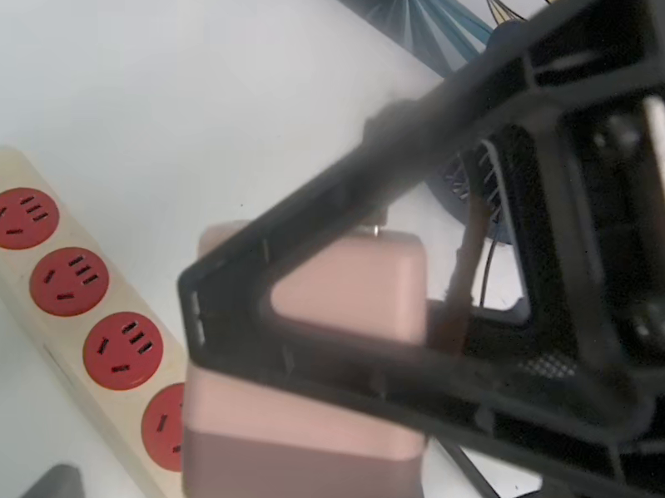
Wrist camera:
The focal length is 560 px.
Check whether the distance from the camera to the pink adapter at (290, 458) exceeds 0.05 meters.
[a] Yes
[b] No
[a]
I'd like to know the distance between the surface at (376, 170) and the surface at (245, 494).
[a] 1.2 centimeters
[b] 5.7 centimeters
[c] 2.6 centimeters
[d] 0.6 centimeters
[b]
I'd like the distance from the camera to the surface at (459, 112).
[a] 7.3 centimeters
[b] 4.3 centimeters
[a]
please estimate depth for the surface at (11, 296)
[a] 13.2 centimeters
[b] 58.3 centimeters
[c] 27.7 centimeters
[c]
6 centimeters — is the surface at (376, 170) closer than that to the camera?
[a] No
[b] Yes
[a]
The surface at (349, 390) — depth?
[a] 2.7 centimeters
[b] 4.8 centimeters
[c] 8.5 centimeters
[c]
